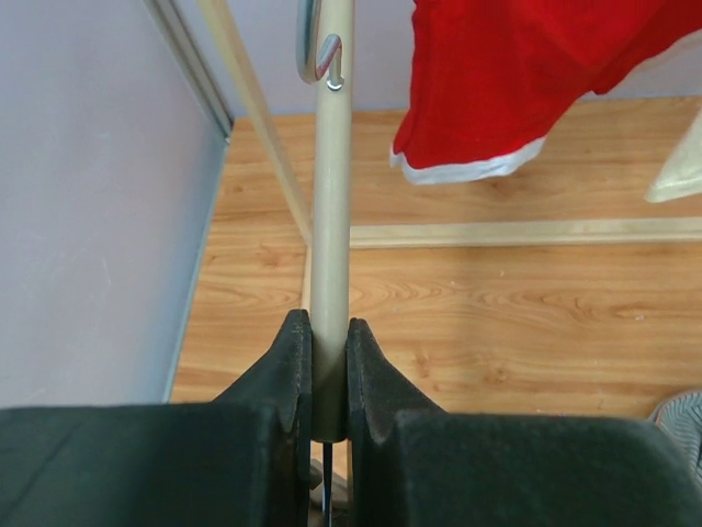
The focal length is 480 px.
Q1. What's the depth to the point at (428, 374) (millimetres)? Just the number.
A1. 574

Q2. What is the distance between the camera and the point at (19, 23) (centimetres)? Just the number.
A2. 41.6

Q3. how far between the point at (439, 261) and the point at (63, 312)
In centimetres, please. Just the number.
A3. 44.8

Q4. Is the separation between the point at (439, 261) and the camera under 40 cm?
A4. no

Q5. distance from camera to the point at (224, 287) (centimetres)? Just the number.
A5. 66.8

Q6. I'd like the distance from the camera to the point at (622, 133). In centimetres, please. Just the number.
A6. 69.2

